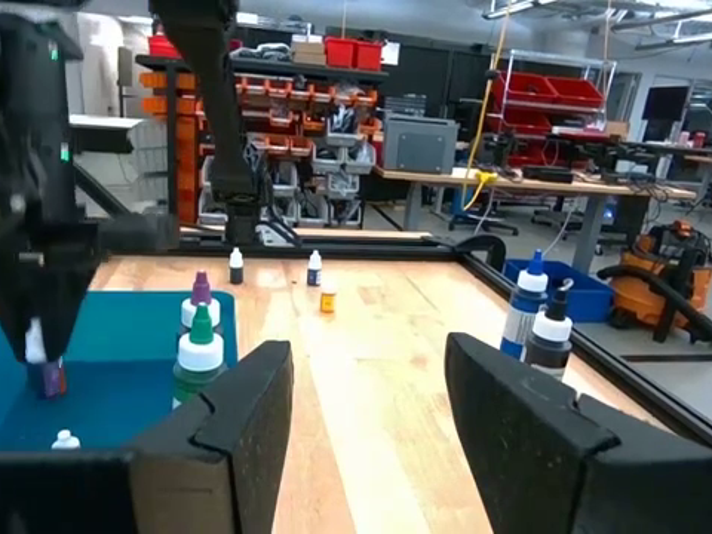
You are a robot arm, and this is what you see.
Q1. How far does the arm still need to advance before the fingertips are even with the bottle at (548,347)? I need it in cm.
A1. 23.7

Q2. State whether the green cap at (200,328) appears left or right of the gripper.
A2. left

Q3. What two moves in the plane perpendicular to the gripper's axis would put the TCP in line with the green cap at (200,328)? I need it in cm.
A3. left by 8.6, down by 8.2

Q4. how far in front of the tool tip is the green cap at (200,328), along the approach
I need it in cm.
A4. 16.8

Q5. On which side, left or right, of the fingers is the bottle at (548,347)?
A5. right

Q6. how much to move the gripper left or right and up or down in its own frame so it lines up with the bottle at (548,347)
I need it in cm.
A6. right by 16.7, down by 13.6

